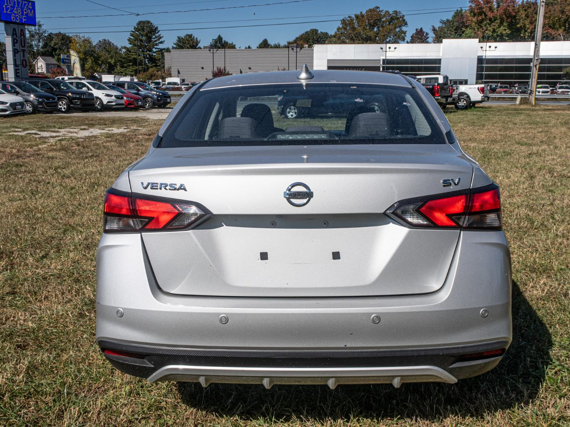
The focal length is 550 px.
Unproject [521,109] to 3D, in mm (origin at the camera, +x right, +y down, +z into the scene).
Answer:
(13003, -5752, 29829)

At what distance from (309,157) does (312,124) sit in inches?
32.8

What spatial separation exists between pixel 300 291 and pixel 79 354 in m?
1.77

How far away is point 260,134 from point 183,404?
1.44 metres

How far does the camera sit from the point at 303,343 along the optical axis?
6.85 feet

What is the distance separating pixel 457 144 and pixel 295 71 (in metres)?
1.35

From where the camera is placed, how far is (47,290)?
13.7ft

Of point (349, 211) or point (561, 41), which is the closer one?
point (349, 211)

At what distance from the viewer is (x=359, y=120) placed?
9.43ft

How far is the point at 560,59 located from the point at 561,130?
66424mm

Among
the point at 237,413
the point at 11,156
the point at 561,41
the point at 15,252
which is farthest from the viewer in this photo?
the point at 561,41

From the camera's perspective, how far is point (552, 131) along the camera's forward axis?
52.7ft

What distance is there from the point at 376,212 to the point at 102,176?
7.91m

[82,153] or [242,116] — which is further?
[82,153]

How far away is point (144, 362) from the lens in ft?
7.32

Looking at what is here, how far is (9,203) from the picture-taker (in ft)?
23.2

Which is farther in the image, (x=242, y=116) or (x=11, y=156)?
(x=11, y=156)

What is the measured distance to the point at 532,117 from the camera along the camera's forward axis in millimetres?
23079

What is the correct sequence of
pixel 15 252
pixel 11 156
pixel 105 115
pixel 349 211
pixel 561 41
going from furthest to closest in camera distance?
pixel 561 41
pixel 105 115
pixel 11 156
pixel 15 252
pixel 349 211

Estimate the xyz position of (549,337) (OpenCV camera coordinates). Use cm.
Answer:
(164, 77, 335)

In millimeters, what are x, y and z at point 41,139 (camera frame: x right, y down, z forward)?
(-6807, -2085, 15449)

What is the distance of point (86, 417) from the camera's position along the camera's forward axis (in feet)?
8.72

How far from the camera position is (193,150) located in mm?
2503
